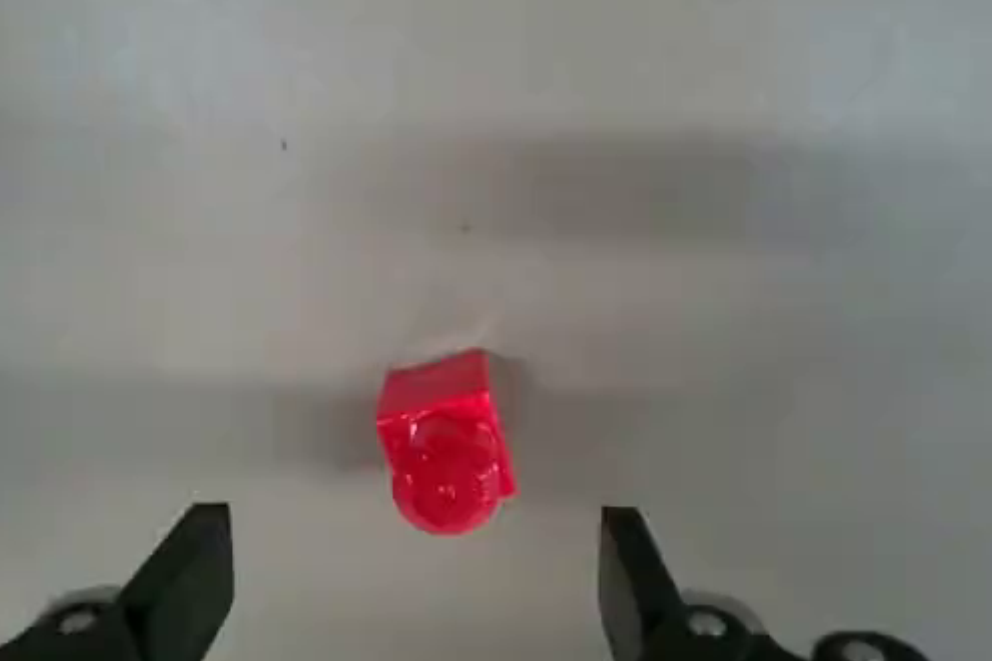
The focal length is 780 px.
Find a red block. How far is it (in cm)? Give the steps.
Position in the image: (437, 407)
Edge pixels: (388, 458), (501, 434)
Apparent span = √((501 - 388)² + (458 - 434)²) = 116 px
Real span ≈ 3.0 cm
Depth = focal length · real span / apparent span = 780 · 3.0 / 116 = 20.2 cm
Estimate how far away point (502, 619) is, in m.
0.25
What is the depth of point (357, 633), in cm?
25.4
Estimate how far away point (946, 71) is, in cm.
22.1
